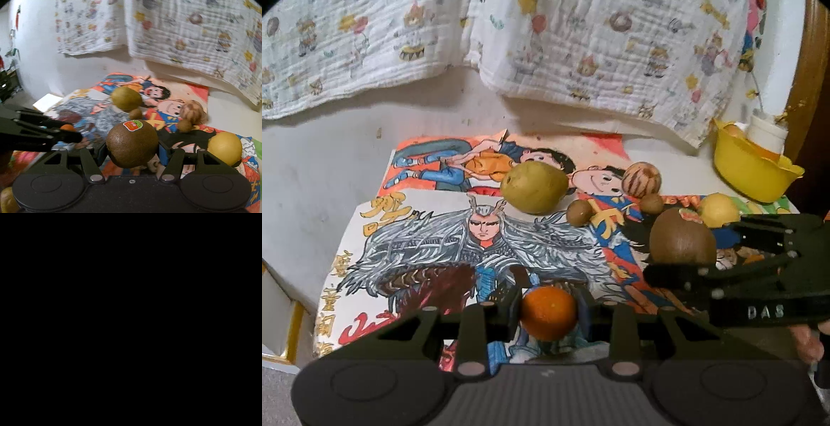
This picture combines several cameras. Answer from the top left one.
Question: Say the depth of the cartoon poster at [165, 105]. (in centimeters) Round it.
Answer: 30 cm

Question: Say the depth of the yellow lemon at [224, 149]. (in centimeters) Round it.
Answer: 14 cm

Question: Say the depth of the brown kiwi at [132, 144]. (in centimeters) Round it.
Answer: 11 cm

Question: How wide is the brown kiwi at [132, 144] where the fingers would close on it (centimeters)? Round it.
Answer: 5 cm

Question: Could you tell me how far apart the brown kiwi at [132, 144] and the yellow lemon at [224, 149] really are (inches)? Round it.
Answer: 5 in

